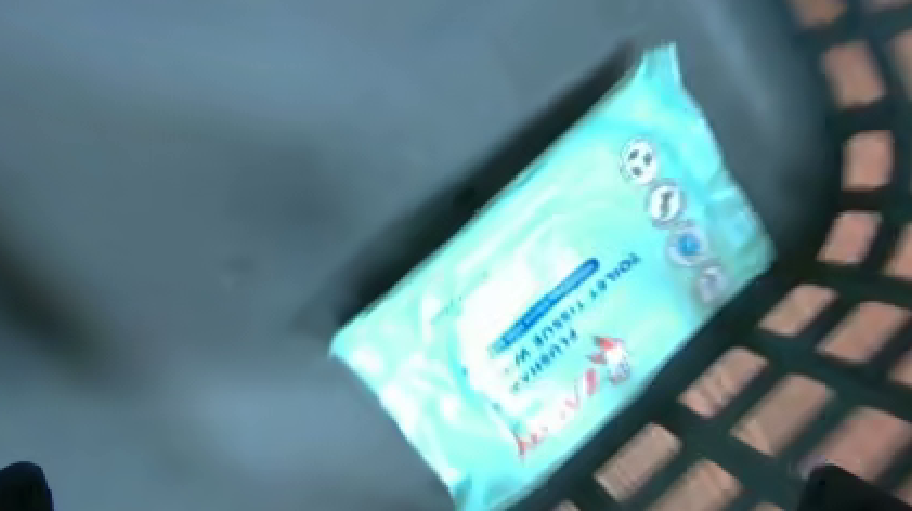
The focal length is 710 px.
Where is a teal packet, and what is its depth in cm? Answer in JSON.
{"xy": [523, 334], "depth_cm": 20.3}
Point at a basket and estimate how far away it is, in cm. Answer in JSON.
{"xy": [902, 364], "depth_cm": 18.4}
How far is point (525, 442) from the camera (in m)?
0.21
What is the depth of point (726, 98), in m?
0.23
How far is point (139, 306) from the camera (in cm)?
19.4
